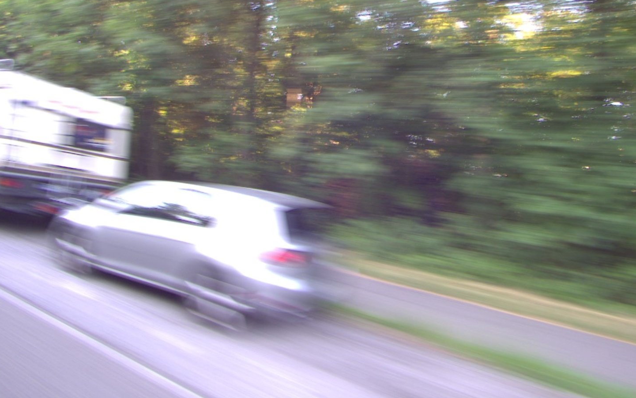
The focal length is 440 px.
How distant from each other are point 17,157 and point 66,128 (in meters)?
1.02

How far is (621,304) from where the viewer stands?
740 cm

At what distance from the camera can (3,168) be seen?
7549 mm

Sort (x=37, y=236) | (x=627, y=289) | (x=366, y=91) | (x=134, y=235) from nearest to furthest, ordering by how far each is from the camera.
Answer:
(x=134, y=235) < (x=627, y=289) < (x=37, y=236) < (x=366, y=91)

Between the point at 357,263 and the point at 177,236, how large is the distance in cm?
436

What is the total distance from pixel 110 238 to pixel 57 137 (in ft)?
12.3

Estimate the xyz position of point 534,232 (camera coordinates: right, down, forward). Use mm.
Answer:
(4172, 618, 8195)

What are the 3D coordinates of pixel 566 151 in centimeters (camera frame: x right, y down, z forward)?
(431, -79, 734)

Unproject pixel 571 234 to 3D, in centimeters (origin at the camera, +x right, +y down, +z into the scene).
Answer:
(454, 61, 758)

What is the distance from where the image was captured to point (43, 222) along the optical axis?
10028 millimetres

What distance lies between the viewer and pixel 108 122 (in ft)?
30.0

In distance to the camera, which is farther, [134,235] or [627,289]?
[627,289]

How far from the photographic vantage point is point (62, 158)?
839cm

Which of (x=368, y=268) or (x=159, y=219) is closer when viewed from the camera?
(x=159, y=219)

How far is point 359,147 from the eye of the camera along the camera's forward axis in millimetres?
10627

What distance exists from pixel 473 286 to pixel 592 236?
6.97ft

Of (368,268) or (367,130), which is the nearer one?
(368,268)

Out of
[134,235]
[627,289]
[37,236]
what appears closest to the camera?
[134,235]

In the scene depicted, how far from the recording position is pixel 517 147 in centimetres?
764

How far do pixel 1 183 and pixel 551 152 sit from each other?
949 cm

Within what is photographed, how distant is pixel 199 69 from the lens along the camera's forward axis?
1332 cm

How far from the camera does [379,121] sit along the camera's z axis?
35.1 ft

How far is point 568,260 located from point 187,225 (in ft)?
22.2
